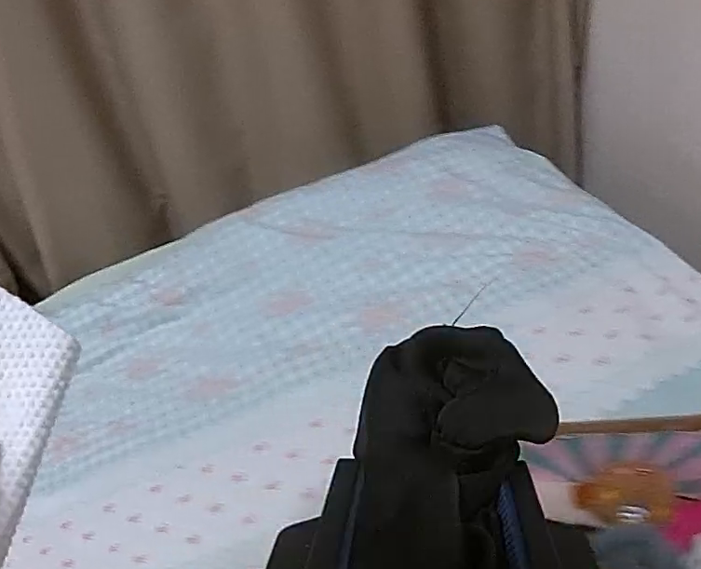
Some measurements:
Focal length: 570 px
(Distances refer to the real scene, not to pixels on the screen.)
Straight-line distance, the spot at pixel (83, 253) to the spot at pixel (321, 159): 43 centimetres.
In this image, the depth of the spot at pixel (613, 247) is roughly 64 centimetres.
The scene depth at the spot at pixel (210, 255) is 78 centimetres.
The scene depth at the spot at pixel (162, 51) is 75 centimetres.
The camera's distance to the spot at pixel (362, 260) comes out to 72 centimetres.
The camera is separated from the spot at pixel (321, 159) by 94 centimetres.
